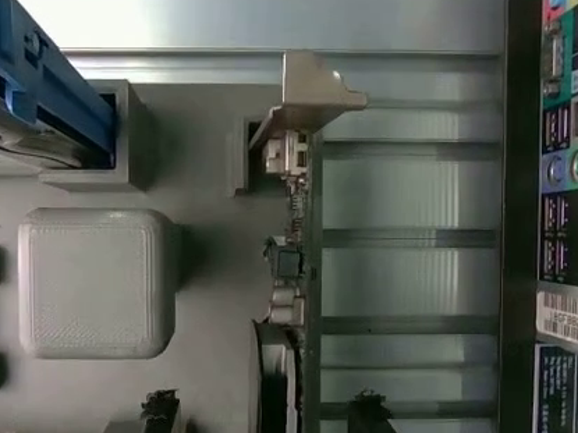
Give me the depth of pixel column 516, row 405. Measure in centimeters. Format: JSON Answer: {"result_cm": 24}
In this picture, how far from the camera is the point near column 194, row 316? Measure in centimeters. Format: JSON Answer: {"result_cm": 24}
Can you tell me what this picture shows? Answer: It looks down on a grey work surface with a circuit card standing on edge in a holder, a pale rounded block, a blue part in a grey holder, and a panel of computer ports along the right edge.
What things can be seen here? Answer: Circuit card with a bracket, grey holders, rounded pale block, blue part, ridged metallic surface, port panel, dark gripper tips.
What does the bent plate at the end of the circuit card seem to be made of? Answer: It seems to be made of metal.
